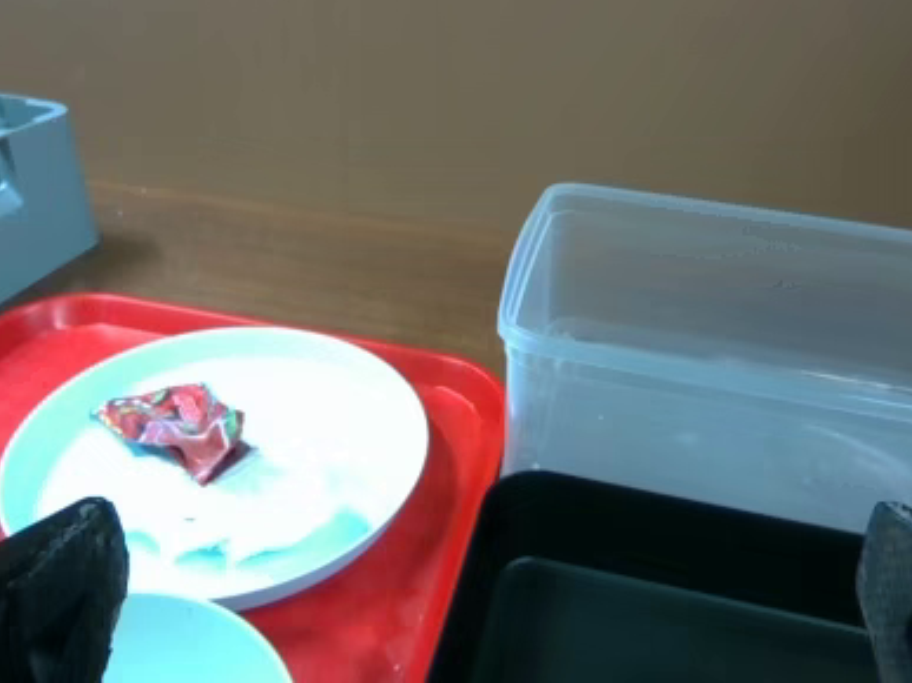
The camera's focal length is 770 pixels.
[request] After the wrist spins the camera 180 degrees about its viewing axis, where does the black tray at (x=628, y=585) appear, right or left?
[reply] left
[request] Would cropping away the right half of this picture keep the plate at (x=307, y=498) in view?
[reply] yes
